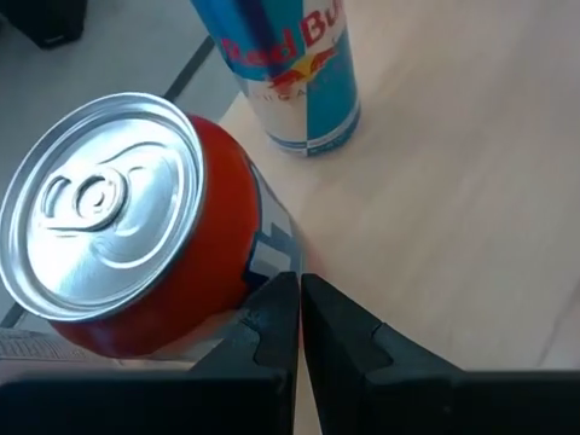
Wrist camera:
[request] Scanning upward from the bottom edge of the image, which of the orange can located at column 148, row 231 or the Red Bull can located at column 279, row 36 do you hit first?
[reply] the orange can
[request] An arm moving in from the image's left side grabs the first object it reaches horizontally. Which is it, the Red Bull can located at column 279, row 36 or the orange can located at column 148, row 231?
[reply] the orange can
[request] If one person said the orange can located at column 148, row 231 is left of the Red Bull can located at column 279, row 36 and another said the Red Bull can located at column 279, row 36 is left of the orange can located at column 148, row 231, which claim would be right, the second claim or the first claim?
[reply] the first claim
